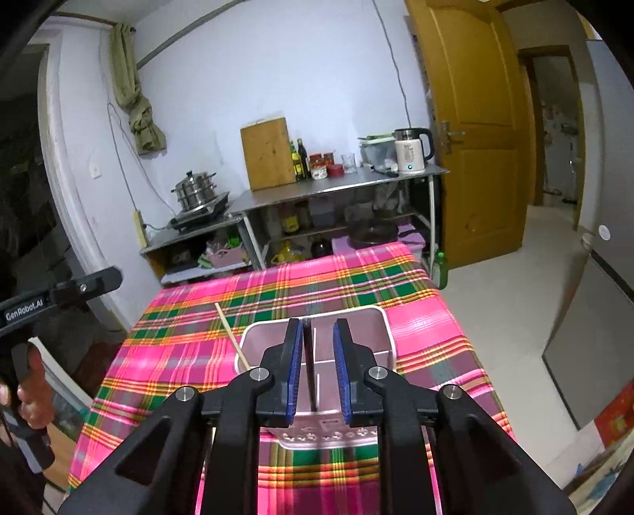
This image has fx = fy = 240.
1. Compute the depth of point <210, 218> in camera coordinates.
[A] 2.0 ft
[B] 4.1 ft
[B] 4.1 ft
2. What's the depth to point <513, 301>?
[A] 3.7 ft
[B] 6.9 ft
[A] 3.7 ft
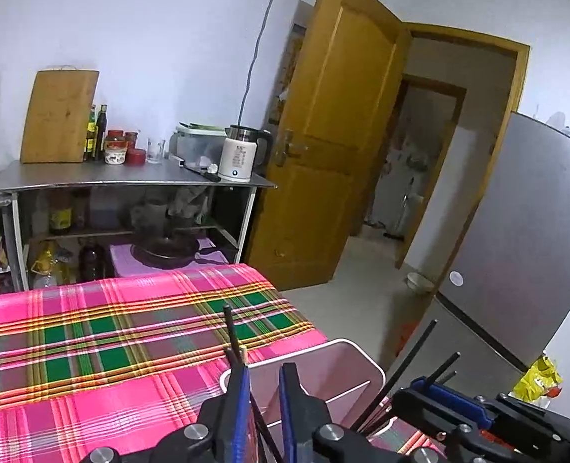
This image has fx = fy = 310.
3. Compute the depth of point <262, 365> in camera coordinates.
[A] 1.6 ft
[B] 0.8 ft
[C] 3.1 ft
[B] 0.8 ft
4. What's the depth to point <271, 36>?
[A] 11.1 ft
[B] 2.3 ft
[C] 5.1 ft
[C] 5.1 ft
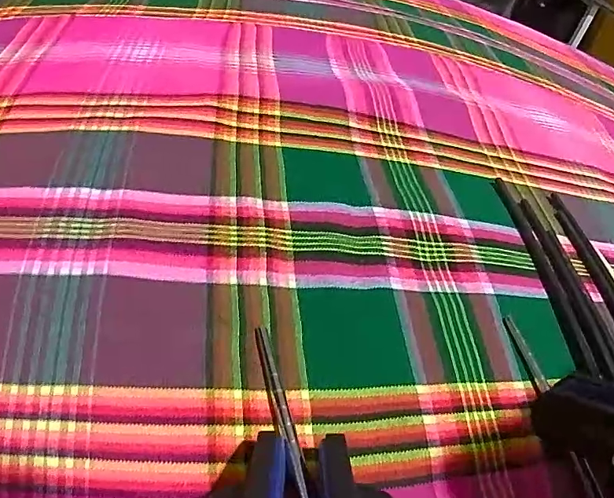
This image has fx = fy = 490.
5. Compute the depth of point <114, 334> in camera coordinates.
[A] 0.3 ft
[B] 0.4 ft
[B] 0.4 ft
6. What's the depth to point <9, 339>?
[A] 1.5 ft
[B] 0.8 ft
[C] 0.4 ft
[C] 0.4 ft
